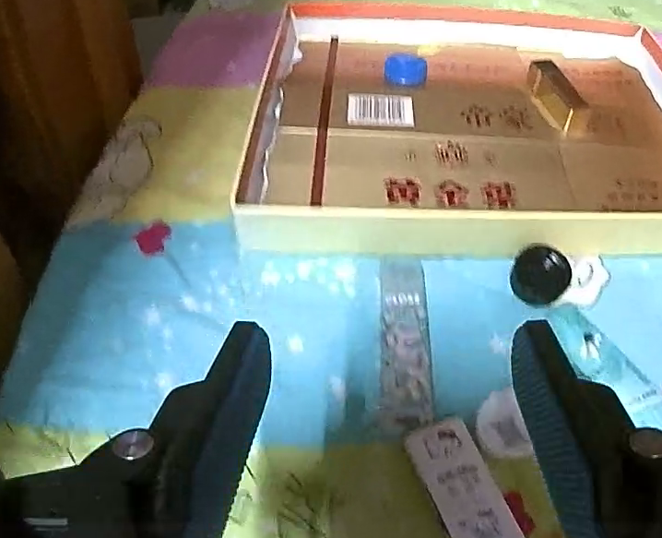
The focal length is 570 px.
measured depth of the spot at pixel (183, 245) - 29 centimeters
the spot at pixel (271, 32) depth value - 44 centimeters
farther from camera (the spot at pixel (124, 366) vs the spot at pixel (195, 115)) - the spot at pixel (195, 115)
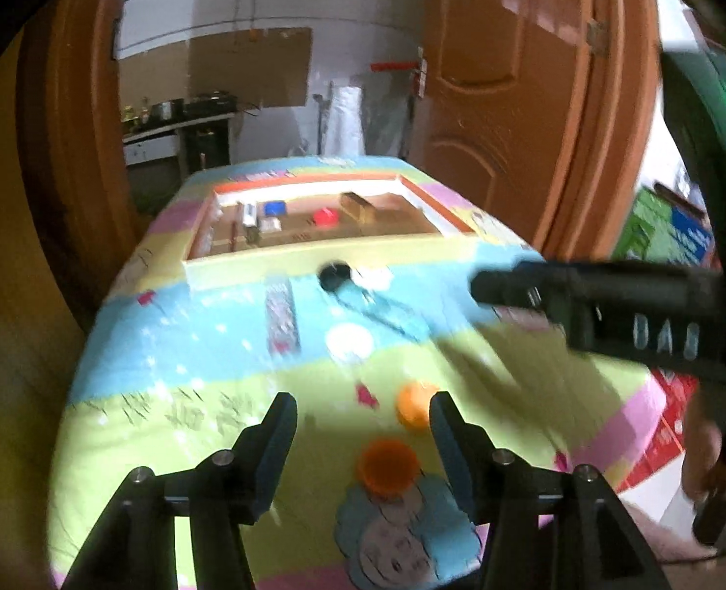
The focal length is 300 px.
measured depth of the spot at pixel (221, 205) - 41 centimeters
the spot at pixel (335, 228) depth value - 35 centimeters
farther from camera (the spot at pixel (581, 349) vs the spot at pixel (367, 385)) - the spot at pixel (367, 385)
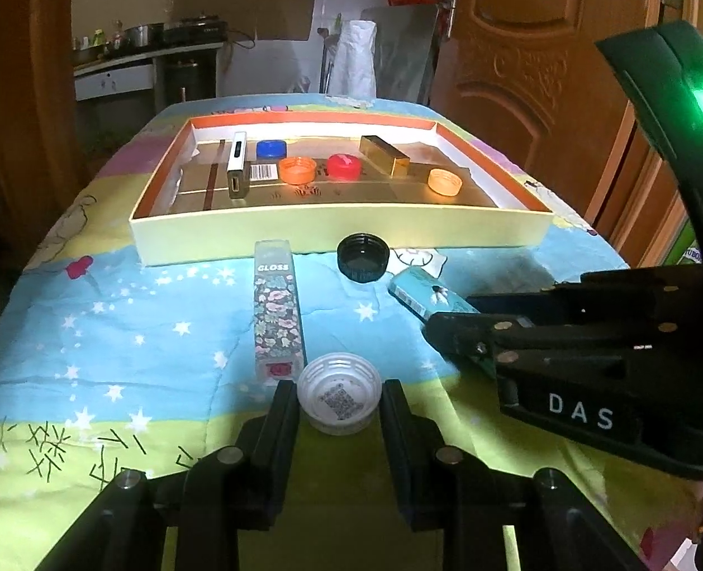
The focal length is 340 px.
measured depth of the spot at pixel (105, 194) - 24 centimeters
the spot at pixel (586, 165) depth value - 54 centimeters
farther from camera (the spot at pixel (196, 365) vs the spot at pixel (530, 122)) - the spot at pixel (530, 122)
